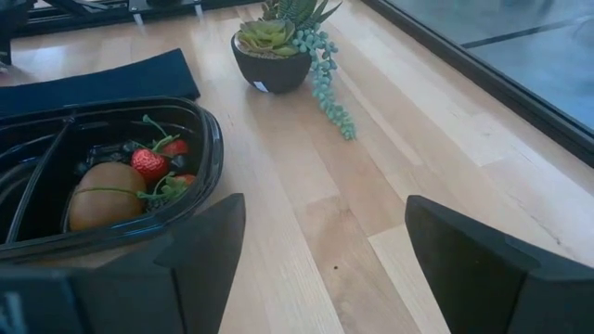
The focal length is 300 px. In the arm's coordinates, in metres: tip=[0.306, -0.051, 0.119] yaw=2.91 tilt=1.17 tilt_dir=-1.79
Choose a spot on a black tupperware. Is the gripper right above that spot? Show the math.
Black tupperware: at (209, 152)
Spot straight below the gripper: below the image
Error right in the image: about -0.083 m
Error up in the image: about 0.118 m
Image right, in the arm's axes = (cos(yaw), sin(yaw)) = (cos(2.91), sin(2.91)) = (-0.973, 0.230)
Image up, in the arm's axes = (-sin(yaw), cos(yaw)) = (-0.230, -0.973)
Move = error right * image right + error up * image up = -0.083 * (-0.973, 0.230) + 0.118 * (-0.230, -0.973) = (0.054, -0.134) m
New position = tip + move = (0.306, -0.051) + (0.054, -0.134) = (0.360, -0.185) m
Distance to move = sqrt(0.054^2 + (-0.134)^2) = 0.144 m
Lined up (within 0.02 m)? 0.144 >= 0.02, so no
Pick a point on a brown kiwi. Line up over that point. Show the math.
Brown kiwi: at (103, 206)
Spot straight below the gripper: below the image
Error right in the image: about -0.155 m
Error up in the image: about 0.072 m
Image right, in the arm's axes = (cos(yaw), sin(yaw)) = (cos(2.91), sin(2.91)) = (-0.973, 0.230)
Image up, in the arm's axes = (-sin(yaw), cos(yaw)) = (-0.230, -0.973)
Move = error right * image right + error up * image up = -0.155 * (-0.973, 0.230) + 0.072 * (-0.230, -0.973) = (0.134, -0.106) m
New position = tip + move = (0.306, -0.051) + (0.134, -0.106) = (0.440, -0.157) m
Distance to move = sqrt(0.134^2 + (-0.106)^2) = 0.171 m
Lined up before moving (within 0.02 m)? 0.171 >= 0.02, so no
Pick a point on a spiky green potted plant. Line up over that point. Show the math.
Spiky green potted plant: at (277, 42)
Spot straight below the gripper: below the image
Error right in the image: about -0.032 m
Error up in the image: about 0.256 m
Image right, in the arm's axes = (cos(yaw), sin(yaw)) = (cos(2.91), sin(2.91)) = (-0.973, 0.230)
Image up, in the arm's axes = (-sin(yaw), cos(yaw)) = (-0.230, -0.973)
Move = error right * image right + error up * image up = -0.032 * (-0.973, 0.230) + 0.256 * (-0.230, -0.973) = (-0.028, -0.256) m
New position = tip + move = (0.306, -0.051) + (-0.028, -0.256) = (0.278, -0.307) m
Distance to move = sqrt((-0.028)^2 + (-0.256)^2) = 0.258 m
Lined up before moving (within 0.02 m)? 0.258 >= 0.02, so no
